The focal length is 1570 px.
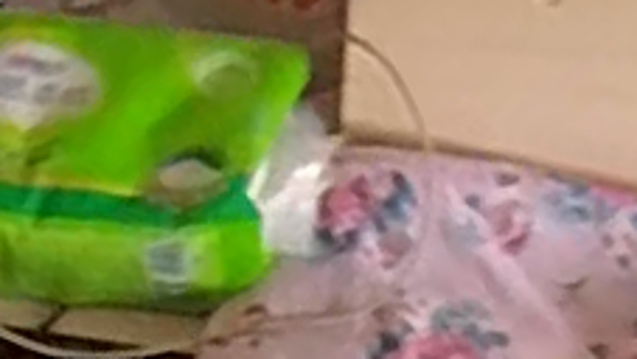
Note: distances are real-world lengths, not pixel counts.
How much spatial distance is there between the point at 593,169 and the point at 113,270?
288 millimetres

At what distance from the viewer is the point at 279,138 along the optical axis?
0.931 meters

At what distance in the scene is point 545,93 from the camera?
2.965 ft

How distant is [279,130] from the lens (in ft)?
3.064

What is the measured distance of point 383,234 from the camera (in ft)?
3.004

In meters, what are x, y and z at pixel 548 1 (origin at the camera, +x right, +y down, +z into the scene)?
(0.128, -0.099, 0.871)

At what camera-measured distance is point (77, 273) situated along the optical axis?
3.017 feet

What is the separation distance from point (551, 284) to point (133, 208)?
0.806 ft

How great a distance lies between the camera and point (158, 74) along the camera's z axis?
95.7cm

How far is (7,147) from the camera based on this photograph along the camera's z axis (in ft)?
3.040

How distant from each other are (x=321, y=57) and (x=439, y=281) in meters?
0.194

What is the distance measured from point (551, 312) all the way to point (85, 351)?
0.889 feet

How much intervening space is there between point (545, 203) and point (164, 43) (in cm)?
25.7

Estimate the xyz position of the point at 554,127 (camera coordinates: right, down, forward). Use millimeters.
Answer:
(138, -30, 914)

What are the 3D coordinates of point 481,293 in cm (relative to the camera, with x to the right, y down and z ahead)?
(9.4, 6.6, 90.2)

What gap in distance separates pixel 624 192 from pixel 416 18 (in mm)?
162

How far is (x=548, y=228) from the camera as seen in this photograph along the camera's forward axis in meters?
0.918

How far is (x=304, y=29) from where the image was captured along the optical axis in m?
1.010
